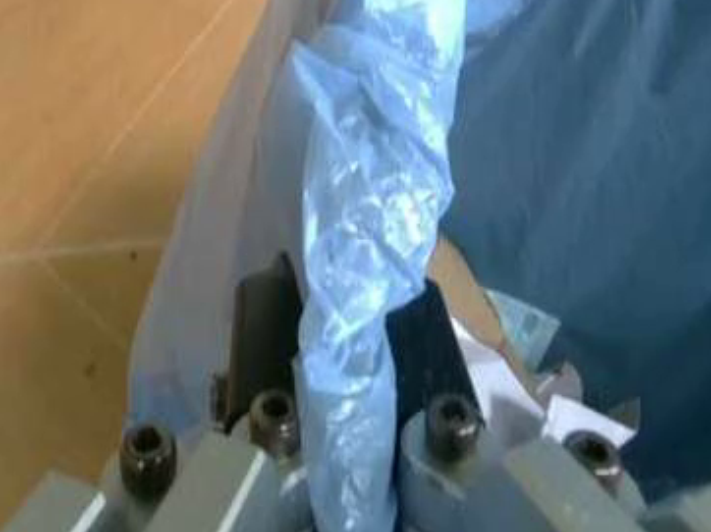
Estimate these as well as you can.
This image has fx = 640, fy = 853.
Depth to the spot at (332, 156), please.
~99 mm
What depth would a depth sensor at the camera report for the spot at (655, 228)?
~241 mm
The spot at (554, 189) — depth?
~245 mm
